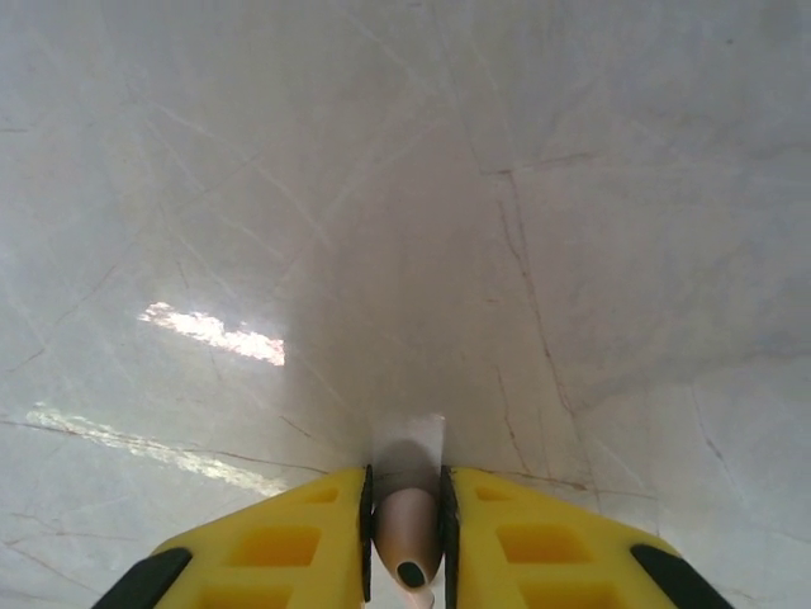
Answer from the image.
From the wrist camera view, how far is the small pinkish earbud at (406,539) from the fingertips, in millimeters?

The fingertips are 10 mm from the small pinkish earbud at (406,539).

